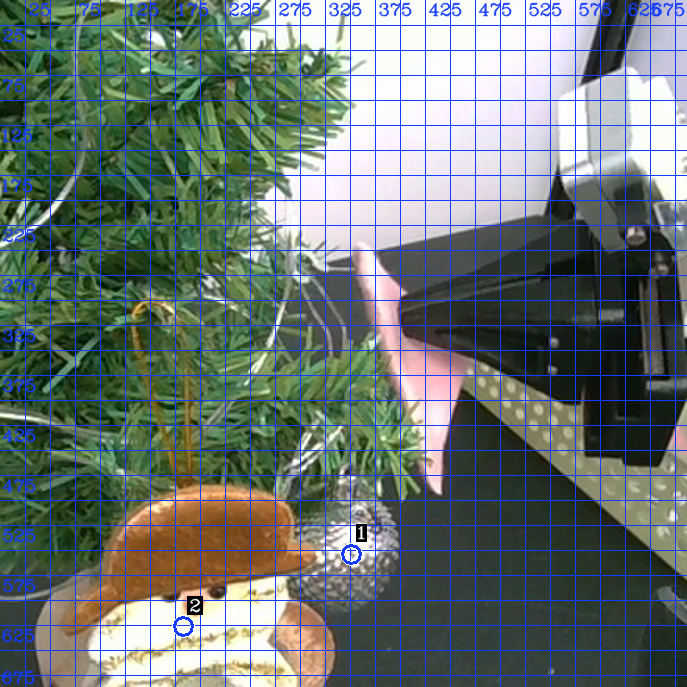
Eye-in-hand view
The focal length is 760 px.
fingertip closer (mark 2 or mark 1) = mark 2
